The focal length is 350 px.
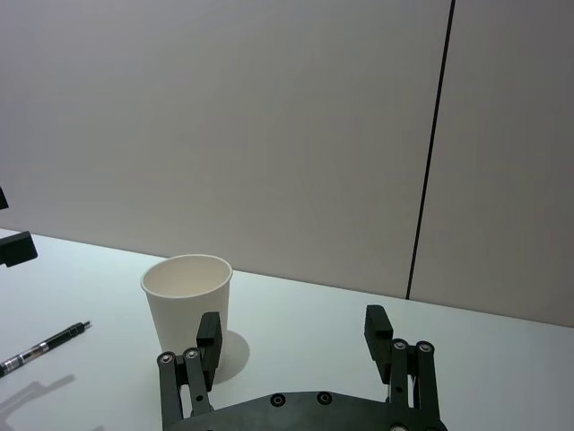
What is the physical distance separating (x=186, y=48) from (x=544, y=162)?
47.8cm

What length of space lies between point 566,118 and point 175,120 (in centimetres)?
49.8

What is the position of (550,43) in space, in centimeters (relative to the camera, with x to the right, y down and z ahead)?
(27.6, -17.9, 36.4)

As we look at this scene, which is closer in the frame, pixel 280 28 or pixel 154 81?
pixel 280 28

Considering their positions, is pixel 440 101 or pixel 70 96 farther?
pixel 70 96

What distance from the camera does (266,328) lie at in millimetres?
456

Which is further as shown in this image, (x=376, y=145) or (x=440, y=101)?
(x=376, y=145)

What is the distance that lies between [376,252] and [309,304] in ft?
0.396

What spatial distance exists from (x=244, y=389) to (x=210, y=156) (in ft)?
1.076

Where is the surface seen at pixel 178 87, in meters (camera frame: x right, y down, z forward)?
(-0.156, -0.187, 0.514)

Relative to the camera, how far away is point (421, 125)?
0.431 meters

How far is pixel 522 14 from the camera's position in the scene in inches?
14.31

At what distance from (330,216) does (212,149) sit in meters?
0.204

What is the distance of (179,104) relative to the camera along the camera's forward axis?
0.522 m

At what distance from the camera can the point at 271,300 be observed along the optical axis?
512 millimetres

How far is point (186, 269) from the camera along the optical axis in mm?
393

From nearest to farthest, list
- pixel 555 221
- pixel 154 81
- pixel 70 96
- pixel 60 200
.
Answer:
pixel 555 221, pixel 154 81, pixel 70 96, pixel 60 200

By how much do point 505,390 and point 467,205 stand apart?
212mm

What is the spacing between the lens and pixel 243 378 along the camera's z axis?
1.247ft

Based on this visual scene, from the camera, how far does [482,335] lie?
0.448 m

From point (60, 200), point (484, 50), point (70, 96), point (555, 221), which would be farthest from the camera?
point (60, 200)

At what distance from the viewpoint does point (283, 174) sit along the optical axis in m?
0.510

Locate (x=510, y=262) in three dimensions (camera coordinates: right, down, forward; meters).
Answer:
(0.292, 0.060, 0.453)
